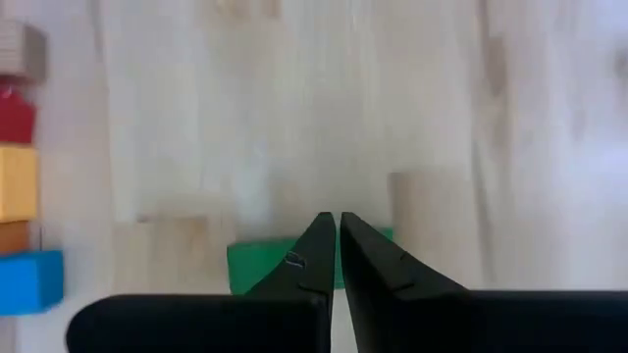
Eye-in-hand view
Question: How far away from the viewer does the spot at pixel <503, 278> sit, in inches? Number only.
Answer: 6

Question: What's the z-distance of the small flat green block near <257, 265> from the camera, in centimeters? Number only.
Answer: 14

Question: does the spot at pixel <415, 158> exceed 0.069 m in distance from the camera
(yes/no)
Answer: Yes

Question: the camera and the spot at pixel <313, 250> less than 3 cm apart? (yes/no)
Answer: No

